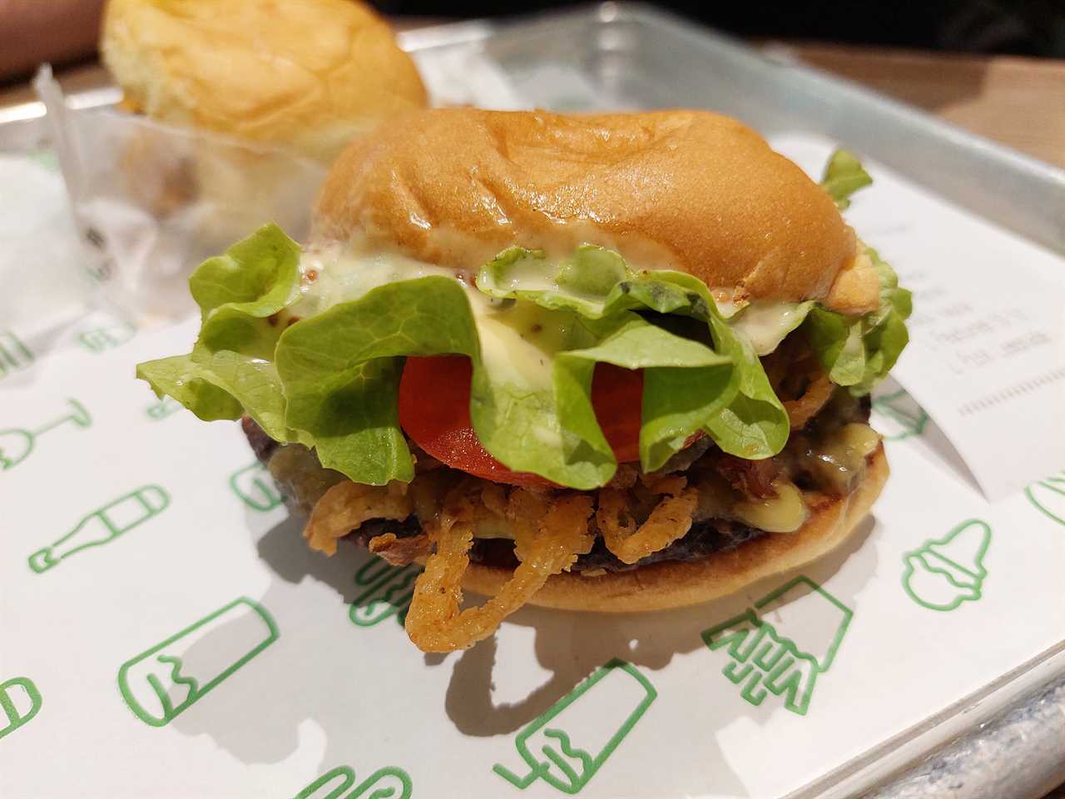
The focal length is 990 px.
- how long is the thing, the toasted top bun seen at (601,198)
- Maybe 9.2 centimeters.
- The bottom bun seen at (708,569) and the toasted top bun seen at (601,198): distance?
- Straight line: 7.2 centimeters.
